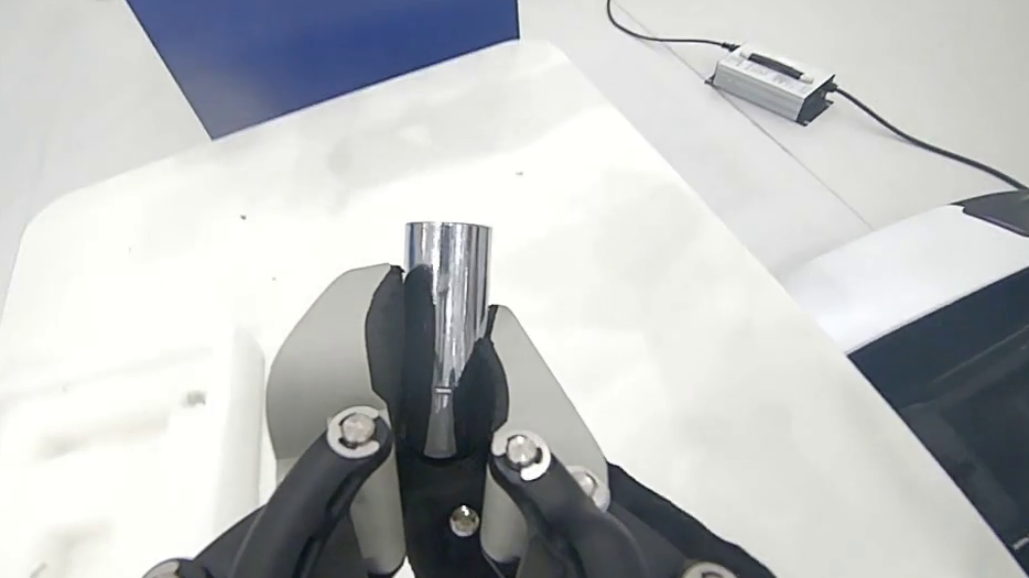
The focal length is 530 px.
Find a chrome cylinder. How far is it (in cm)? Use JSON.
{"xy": [445, 257], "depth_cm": 11.0}
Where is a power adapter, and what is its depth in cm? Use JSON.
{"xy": [792, 91], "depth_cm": 124.9}
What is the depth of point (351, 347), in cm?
9.9
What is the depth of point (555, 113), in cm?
49.3
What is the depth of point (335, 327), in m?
0.103
